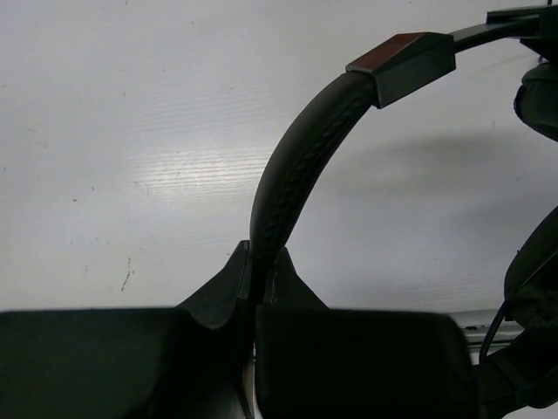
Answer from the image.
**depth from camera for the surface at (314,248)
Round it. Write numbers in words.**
thirty-seven centimetres

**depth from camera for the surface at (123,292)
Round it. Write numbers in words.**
thirty-nine centimetres

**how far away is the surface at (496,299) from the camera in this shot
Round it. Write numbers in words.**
thirty-six centimetres

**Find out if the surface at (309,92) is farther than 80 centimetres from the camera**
no

